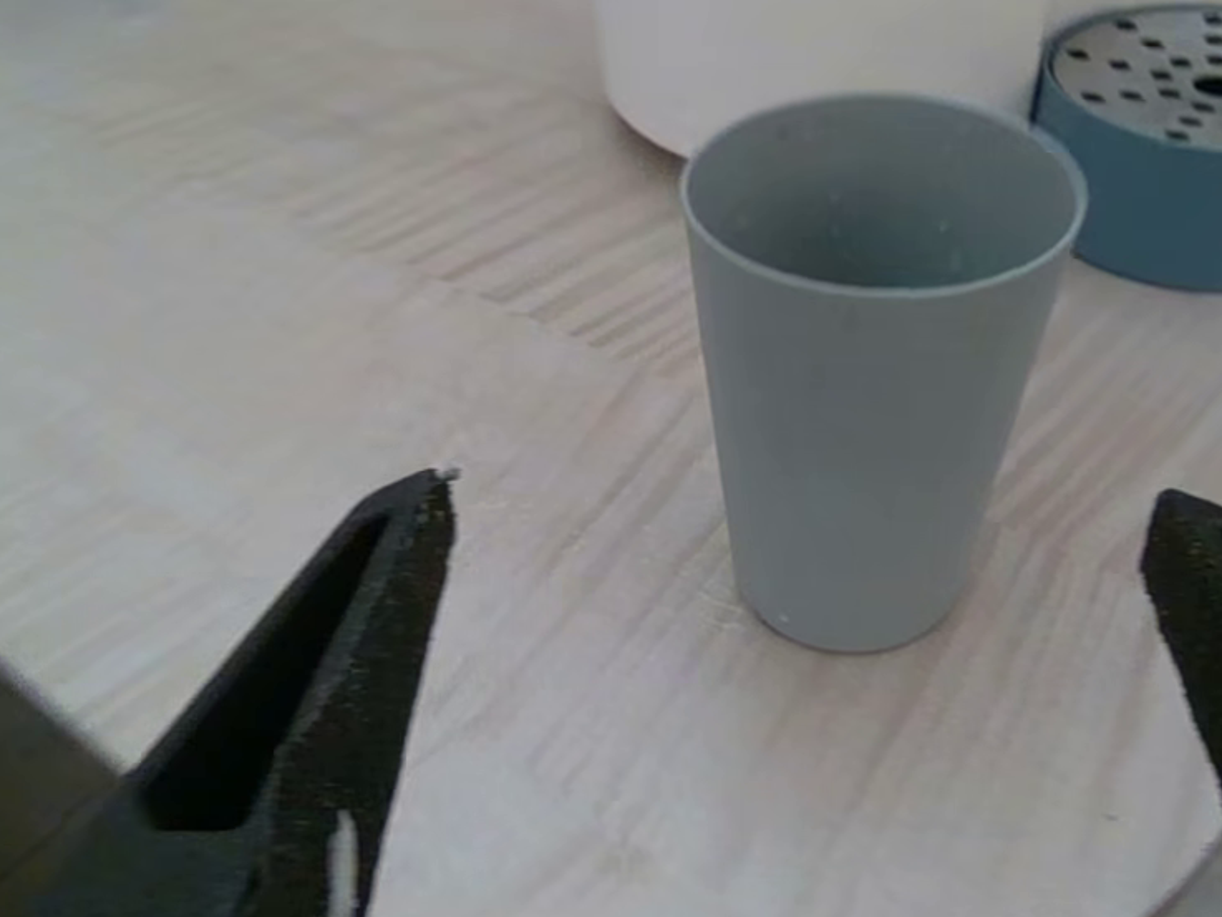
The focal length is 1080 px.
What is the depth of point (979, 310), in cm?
20.1
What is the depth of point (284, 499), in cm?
32.8
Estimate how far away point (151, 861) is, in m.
0.071
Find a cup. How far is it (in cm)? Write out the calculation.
Location: (886, 211)
Opposite edges: (750, 606), (915, 97)
Apparent size = sqrt((915 - 750)**2 + (606 - 97)**2) = 535 px
Actual size ~ 12.7 cm
Depth = focal length * actual size / apparent size = 1080 * 12.7 / 535 = 25.6 cm
